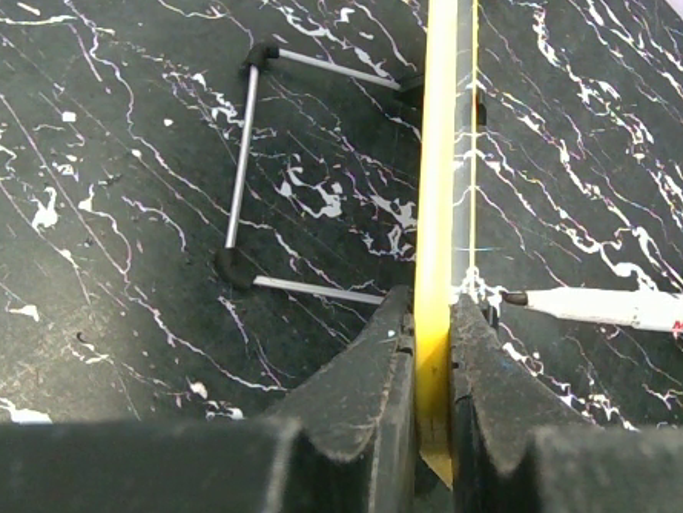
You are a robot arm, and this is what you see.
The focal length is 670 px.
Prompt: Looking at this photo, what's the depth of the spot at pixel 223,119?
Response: 39.5cm

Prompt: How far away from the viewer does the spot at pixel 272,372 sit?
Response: 35.6cm

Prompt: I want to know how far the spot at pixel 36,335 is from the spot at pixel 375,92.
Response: 25.4cm

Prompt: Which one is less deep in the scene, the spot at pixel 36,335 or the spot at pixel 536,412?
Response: the spot at pixel 536,412

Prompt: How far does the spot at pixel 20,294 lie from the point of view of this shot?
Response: 32.0cm

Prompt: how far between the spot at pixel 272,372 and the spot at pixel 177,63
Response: 18.4cm

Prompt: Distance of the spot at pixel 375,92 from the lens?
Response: 45.3cm

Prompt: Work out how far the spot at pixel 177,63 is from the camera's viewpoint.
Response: 39.3cm

